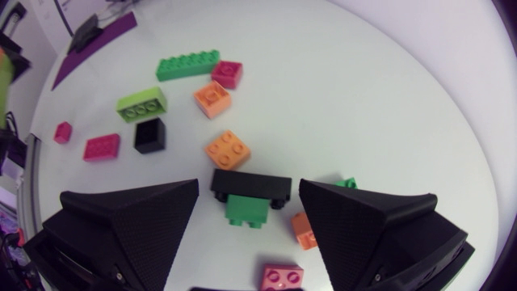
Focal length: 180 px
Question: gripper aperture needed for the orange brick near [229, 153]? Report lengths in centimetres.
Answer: 2.9 cm

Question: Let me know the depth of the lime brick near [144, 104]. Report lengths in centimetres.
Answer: 19.8 cm

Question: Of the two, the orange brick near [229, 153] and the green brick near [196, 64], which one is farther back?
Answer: the green brick

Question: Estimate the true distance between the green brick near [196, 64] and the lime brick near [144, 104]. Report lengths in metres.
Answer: 0.090 m

